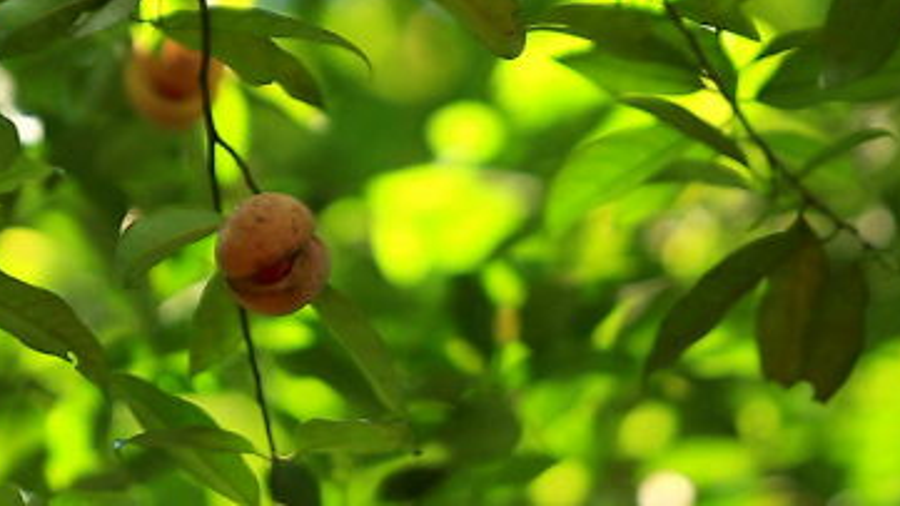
[INFO] depth at the round fruit near column 272, row 255: 83.7 cm
[INFO] the spot at pixel column 656, row 33 camera distance: 99.2 cm
[INFO] camera depth of the spot at pixel column 784, row 332: 97.2 cm
[INFO] range to the spot at pixel column 871, row 38: 93.1 cm
[INFO] distance camera to the spot at pixel column 263, row 248: 83.4 cm
